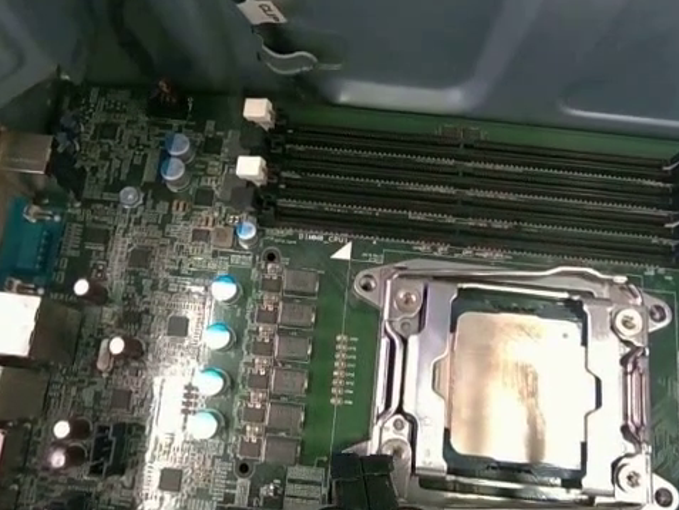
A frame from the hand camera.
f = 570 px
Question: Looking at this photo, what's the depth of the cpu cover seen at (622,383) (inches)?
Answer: 6.8 inches

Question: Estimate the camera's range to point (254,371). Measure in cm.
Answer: 17.5 centimeters

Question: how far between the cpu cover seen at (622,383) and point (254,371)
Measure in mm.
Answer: 113 millimeters

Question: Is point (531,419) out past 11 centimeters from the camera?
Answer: yep

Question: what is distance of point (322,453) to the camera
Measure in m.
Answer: 0.170 meters

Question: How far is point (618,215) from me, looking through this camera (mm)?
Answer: 189 millimeters

